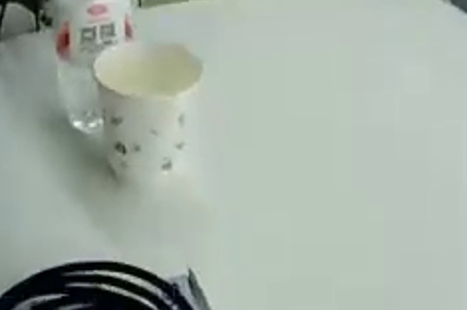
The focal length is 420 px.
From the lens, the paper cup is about 25.0 cm away.
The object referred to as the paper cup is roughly 9.2 cm long.
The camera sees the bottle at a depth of 25.0 cm.
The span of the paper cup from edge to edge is 5.0 cm.
